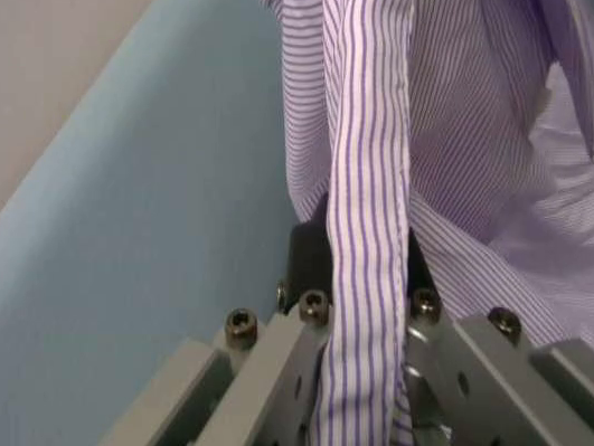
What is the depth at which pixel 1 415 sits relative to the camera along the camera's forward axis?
37.0 cm

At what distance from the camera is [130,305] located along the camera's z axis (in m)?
0.472

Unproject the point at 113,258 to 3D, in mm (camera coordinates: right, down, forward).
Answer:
(-228, 33, 458)

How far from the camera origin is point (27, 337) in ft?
1.279

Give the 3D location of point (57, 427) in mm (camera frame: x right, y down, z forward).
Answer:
(-264, 169, 407)

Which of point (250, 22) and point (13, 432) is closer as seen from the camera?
point (13, 432)

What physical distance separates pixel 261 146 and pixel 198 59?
0.153 metres

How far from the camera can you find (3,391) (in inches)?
14.68

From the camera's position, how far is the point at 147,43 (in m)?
0.521

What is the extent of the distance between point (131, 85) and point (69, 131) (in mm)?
92

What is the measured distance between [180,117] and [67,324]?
25.0 centimetres

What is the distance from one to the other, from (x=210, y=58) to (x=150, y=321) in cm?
31.1

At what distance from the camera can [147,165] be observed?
19.51 inches

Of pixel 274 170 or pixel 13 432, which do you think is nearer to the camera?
pixel 13 432

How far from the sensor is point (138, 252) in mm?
482

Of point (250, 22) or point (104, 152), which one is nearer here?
point (104, 152)

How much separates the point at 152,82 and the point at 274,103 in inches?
8.94

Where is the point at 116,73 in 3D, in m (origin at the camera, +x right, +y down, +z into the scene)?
(-0.241, -0.151, 0.492)

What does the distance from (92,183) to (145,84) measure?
13.0 centimetres

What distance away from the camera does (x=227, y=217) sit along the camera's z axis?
0.592 metres

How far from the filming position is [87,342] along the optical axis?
434mm
